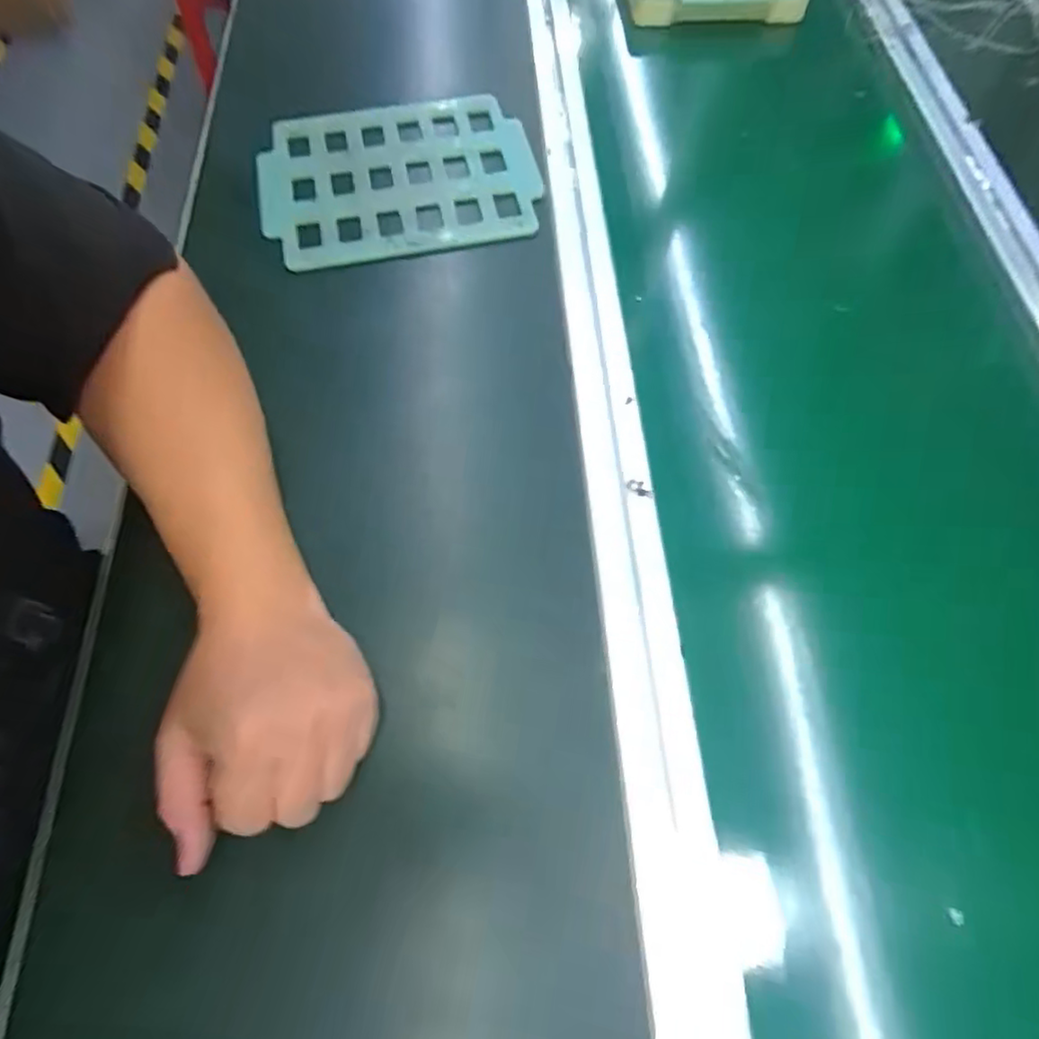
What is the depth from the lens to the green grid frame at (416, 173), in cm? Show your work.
Edges: (258, 205), (538, 165)
Physical size parallel to the image plane ≈ 23.9 cm
Size in the image = sqrt((538 - 258)^2 + (205 - 165)^2) = 283 px
Focal length ≈ 620 px
Distance = focal length * physical size / size in the image = 620 * 23.9 / 283 = 52.4 cm
